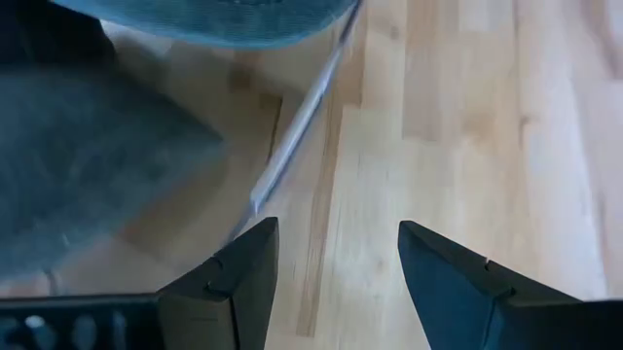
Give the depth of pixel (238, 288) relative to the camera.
I'd say 6.3 cm.
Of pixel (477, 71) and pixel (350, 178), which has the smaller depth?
Pixel (350, 178).
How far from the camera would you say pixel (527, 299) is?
Roughly 5.8 cm.
